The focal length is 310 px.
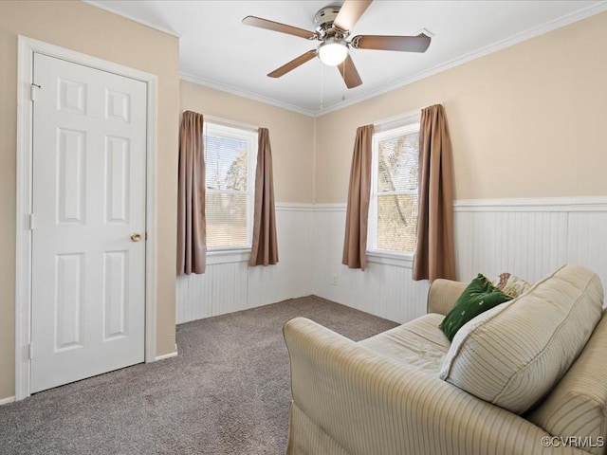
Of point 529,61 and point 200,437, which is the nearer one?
point 200,437

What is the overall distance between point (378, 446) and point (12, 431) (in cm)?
191

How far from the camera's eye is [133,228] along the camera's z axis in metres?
2.31

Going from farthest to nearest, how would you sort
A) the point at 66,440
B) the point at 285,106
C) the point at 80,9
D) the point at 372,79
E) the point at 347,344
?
the point at 285,106 > the point at 372,79 > the point at 80,9 > the point at 66,440 > the point at 347,344

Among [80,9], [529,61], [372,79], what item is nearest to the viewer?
[80,9]

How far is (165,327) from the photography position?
8.10 ft

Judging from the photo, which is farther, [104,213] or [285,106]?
[285,106]

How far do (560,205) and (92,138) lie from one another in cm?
336

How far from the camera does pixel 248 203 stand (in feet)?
12.5

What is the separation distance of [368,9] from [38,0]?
82.8 inches

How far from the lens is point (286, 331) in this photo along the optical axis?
53.3 inches

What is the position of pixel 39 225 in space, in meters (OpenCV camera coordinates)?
(-1.66, -0.01, 1.95)

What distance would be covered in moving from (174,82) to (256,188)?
1493mm

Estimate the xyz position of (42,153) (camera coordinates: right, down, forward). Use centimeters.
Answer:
(-164, -47, 195)

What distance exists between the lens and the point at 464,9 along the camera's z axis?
215 centimetres

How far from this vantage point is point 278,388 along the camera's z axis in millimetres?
2072

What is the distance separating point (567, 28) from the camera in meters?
2.24

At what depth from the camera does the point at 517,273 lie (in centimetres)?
251

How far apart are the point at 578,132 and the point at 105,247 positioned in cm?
345

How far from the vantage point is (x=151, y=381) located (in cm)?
212

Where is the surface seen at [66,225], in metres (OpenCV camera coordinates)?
(-1.56, -0.02, 2.05)

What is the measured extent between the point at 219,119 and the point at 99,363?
8.37ft

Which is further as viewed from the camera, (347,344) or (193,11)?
(193,11)
